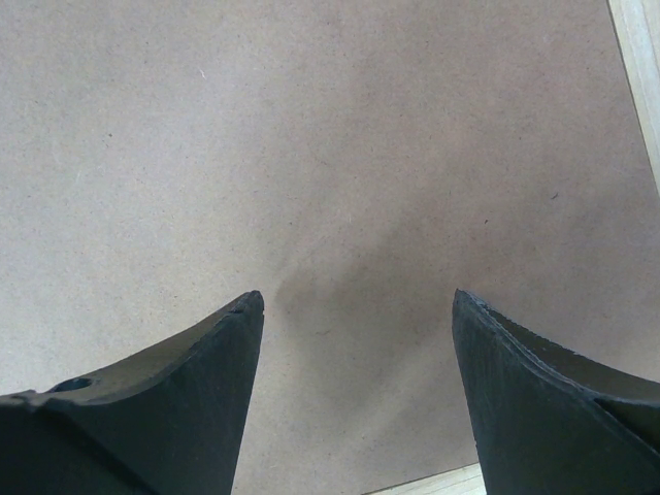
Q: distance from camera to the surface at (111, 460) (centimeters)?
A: 6.3
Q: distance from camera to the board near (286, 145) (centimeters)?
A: 16.2
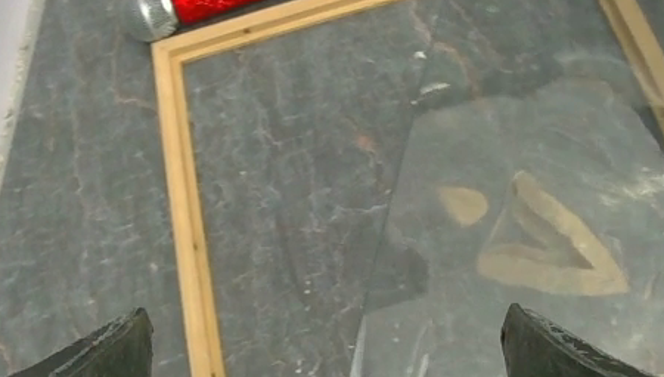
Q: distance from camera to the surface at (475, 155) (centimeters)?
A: 51.6
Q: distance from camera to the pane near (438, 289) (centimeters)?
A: 47.3
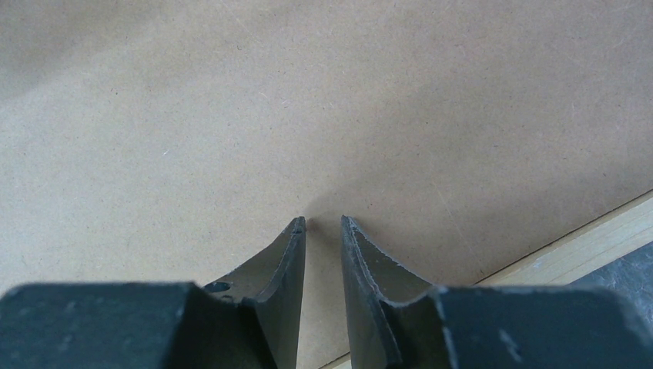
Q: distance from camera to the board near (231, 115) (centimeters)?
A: 16.0
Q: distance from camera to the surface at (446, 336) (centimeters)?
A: 3.1
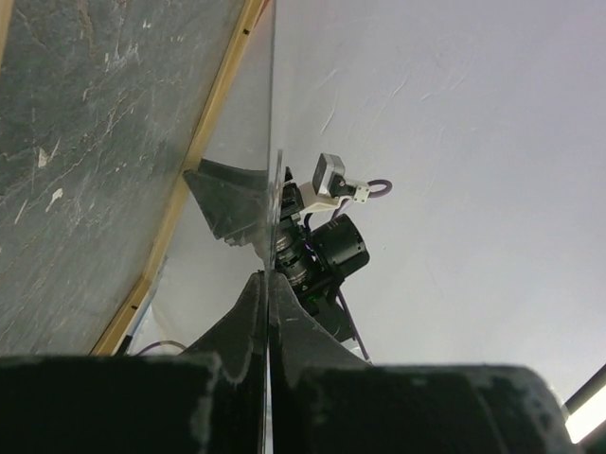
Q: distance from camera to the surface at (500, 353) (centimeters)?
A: 88.8
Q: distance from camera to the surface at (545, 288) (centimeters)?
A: 82.3
